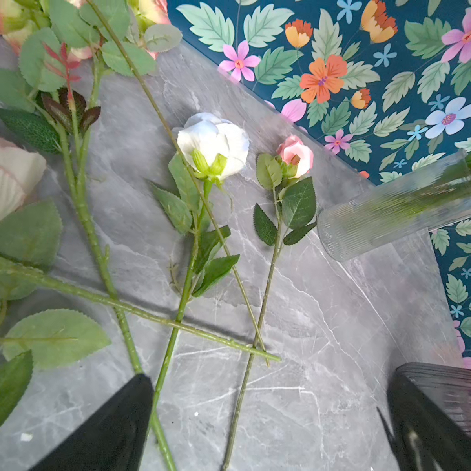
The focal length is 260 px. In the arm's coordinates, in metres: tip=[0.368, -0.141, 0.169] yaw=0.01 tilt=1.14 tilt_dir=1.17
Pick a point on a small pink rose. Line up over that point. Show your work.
Small pink rose: pixel (295, 152)
Going straight down, the gripper lands at: (140, 392)
Error right in the image ≈ 0.126 m
Error up in the image ≈ 0.276 m
Image right, in the arm's axes = (cos(yaw), sin(yaw)) = (cos(0.01), sin(0.01)) = (1.000, 0.010)
Image up, in the arm's axes = (-sin(yaw), cos(yaw)) = (-0.010, 1.000)
Move = error right · image right + error up · image up = 0.126 · (1.000, 0.010) + 0.276 · (-0.010, 1.000) = (0.123, 0.277) m
New position = tip + move = (0.368, -0.141) + (0.123, 0.277) = (0.491, 0.136) m
Length of the move = √(0.123² + 0.277²) = 0.303 m
Lined up before the move (within 0.02 m)? 0.303 ≥ 0.02, so no
